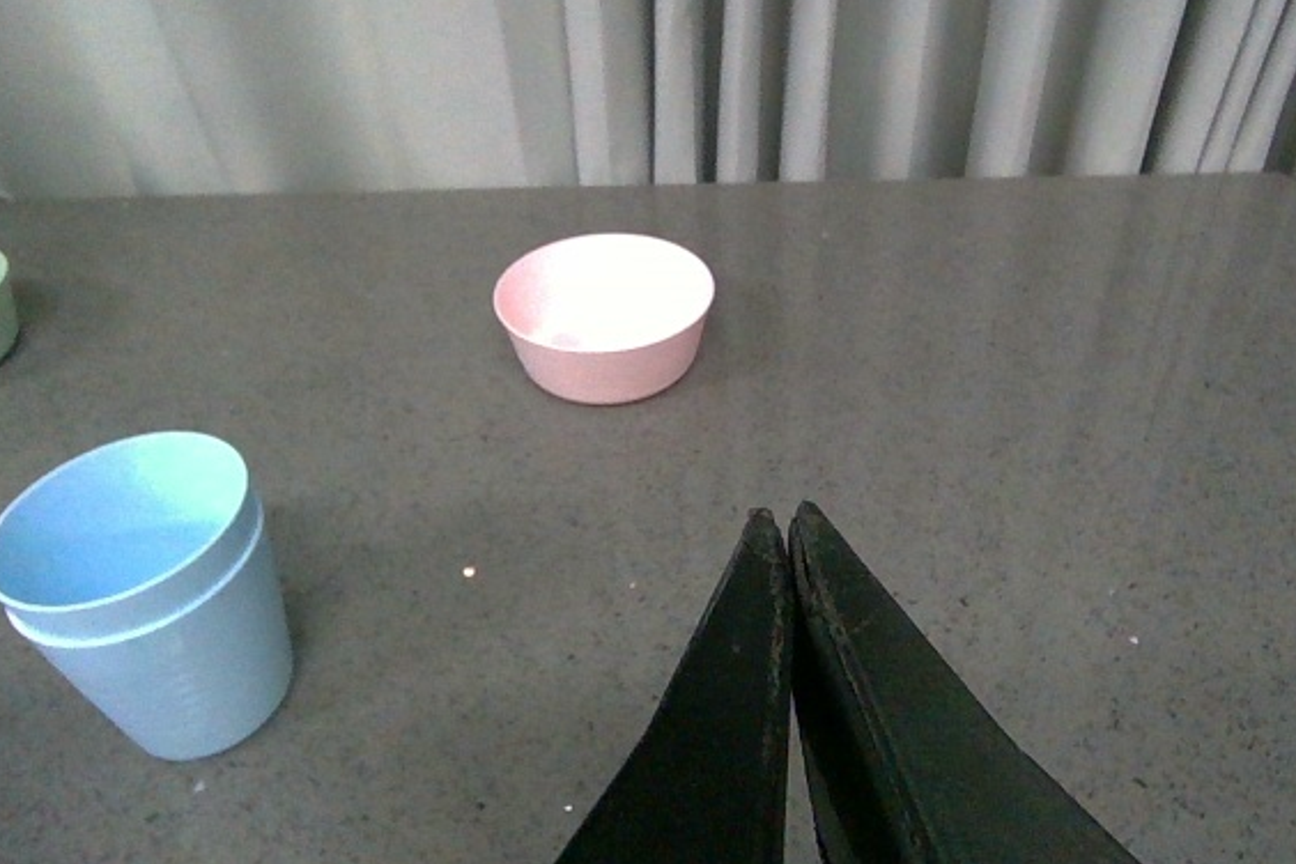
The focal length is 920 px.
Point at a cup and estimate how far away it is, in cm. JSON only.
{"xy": [152, 635], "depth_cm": 28.1}
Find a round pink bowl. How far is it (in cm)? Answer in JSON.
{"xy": [603, 313], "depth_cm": 56.1}
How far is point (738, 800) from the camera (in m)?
0.060
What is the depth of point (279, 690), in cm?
33.7
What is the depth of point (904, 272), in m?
0.617
